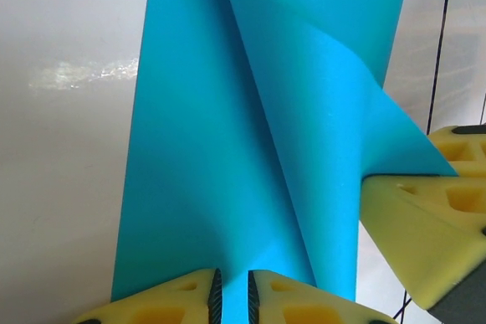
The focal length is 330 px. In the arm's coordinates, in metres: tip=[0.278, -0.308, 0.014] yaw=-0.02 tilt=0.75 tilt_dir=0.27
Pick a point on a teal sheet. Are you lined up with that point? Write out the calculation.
Teal sheet: at (266, 117)
Where the gripper would land, going straight down: (223, 276)
Error right in the image ≈ 0.012 m
Error up in the image ≈ 0.045 m
Image right, in the arm's axes = (cos(yaw), sin(yaw)) = (cos(-0.02), sin(-0.02)) = (1.000, -0.020)
Image up, in the arm's axes = (-sin(yaw), cos(yaw)) = (0.020, 1.000)
Move = error right × image right + error up × image up = 0.012 × (1.000, -0.020) + 0.045 × (0.020, 1.000) = (0.013, 0.045) m
New position = tip + move = (0.278, -0.308) + (0.013, 0.045) = (0.291, -0.263) m
Distance to move = √(0.013² + 0.045²) = 0.047 m
Lined up (within 0.02 m)? 0.047 ≥ 0.02, so no
